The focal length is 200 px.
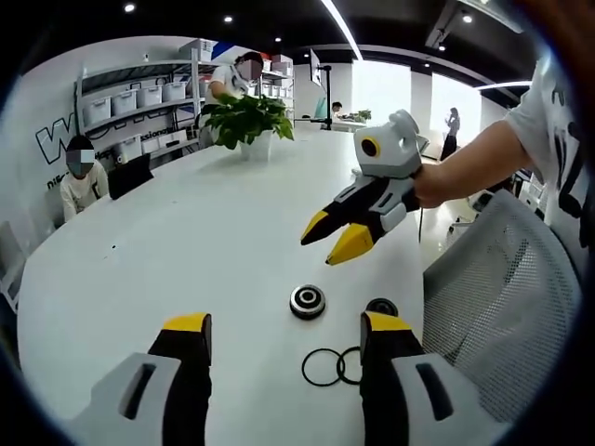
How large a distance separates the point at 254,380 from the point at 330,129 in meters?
2.197

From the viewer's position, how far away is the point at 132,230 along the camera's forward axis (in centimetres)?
36.6

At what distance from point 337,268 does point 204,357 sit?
0.239m

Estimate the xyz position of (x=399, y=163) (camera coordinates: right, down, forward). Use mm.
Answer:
(117, -71, 190)

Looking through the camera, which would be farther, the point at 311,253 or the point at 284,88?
the point at 284,88

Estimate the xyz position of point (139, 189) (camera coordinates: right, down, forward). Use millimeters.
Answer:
(-632, -152, 607)

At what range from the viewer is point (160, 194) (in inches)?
21.26

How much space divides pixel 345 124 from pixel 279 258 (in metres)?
3.271

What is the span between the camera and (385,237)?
344 mm

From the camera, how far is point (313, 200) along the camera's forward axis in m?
0.468

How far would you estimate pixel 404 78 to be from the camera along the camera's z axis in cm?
339.0

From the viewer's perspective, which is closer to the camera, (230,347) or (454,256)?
(230,347)

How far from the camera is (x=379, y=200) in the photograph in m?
0.201

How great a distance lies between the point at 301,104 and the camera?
14.174 ft

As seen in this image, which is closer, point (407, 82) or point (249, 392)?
point (249, 392)

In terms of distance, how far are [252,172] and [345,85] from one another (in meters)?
5.092

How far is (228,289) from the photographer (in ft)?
0.824

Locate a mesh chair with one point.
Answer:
(507, 279)
